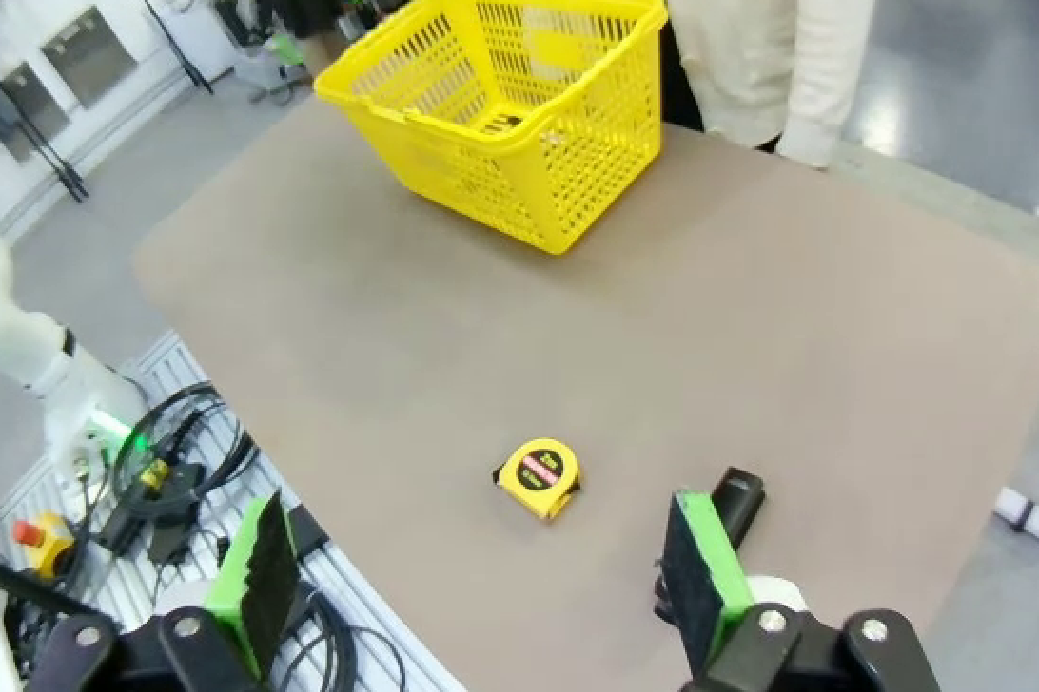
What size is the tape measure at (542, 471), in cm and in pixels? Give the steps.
Actual span ≈ 5.7 cm
Opposite edges: (520, 500), (564, 445)
Span in pixels = √((564 − 520)² + (500 − 445)²) = 70 px
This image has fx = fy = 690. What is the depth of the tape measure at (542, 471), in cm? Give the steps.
Distance from the camera = focal length × actual span / span in pixels = 690 × 5.7 / 70 = 56.2 cm
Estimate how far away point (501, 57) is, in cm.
86.6
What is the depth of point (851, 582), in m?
0.405
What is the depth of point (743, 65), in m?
0.719
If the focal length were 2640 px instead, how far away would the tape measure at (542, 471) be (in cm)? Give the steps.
Distance from the camera = focal length × actual span / span in pixels = 2640 × 5.7 / 70 = 215.0 cm
